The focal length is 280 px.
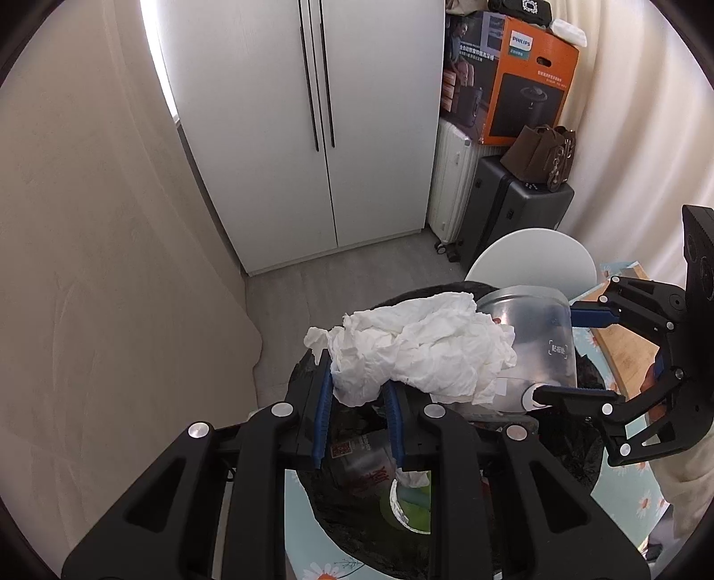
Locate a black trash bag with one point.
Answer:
(576, 442)

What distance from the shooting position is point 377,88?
0.81 m

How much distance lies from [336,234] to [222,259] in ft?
1.89

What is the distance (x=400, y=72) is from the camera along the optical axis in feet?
2.52

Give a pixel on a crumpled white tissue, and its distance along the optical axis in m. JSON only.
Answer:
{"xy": [420, 348], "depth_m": 0.092}

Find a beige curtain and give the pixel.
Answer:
(89, 268)

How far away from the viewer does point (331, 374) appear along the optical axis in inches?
3.75

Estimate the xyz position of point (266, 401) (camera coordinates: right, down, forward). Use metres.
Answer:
(-0.368, 0.457, 1.020)

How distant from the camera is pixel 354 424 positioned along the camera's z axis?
0.27 metres

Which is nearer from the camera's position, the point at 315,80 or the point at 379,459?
the point at 379,459

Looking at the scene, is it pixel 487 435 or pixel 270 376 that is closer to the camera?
pixel 487 435

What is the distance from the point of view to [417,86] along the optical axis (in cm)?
82.7

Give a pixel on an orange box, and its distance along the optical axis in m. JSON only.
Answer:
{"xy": [531, 85], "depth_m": 0.614}

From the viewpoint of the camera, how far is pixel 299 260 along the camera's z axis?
1.43 meters

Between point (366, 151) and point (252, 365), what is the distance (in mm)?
979

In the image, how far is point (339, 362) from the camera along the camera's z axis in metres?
0.10

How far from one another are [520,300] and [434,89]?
1.09 m

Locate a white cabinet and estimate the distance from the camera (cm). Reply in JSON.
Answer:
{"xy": [304, 134], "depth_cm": 89.0}

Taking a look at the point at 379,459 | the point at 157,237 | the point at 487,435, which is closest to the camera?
the point at 487,435

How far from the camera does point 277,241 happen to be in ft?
4.16

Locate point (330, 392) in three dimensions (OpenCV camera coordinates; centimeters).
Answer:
(-0.9, 3.5, 9.0)

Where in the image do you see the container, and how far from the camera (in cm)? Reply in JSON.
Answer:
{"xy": [536, 339], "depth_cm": 13.4}

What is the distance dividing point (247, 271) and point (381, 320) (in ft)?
4.56
